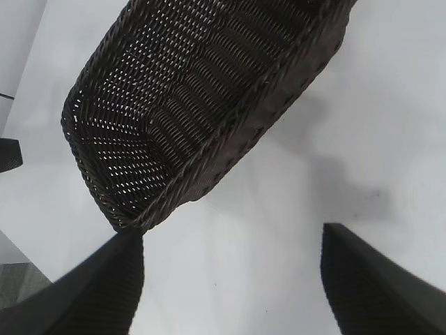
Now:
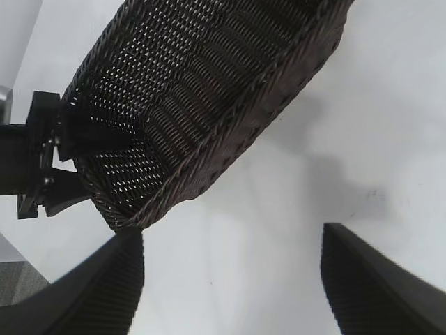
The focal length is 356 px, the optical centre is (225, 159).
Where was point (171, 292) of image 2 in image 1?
[175, 293]
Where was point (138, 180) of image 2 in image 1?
[141, 181]
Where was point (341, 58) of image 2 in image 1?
[344, 60]
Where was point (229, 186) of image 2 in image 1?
[232, 187]
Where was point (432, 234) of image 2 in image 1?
[435, 235]
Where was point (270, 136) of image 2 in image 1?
[272, 137]
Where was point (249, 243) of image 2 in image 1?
[251, 244]
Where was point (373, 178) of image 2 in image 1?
[375, 179]
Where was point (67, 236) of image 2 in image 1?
[72, 238]
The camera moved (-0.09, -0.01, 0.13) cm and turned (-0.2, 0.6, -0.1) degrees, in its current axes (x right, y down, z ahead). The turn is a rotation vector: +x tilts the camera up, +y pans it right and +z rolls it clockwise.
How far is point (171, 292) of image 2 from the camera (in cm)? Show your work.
Match in image 1: (175, 293)
Lens distortion: small
Without the rotation = (175, 293) rotated by (0.2, -0.6, 0.1) degrees = (171, 292)
Shift in x = 171 − 171 = 0 px, too small to triangulate
Depth by eye ≈ 38.1 cm
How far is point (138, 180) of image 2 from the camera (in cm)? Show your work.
Match in image 1: (141, 181)
Lens distortion: small
Without the rotation = (141, 181) rotated by (0.2, -0.6, 0.1) degrees = (137, 180)
Shift in x = 137 − 138 = -1 px, too small to triangulate
Depth by eye ≈ 37.4 cm
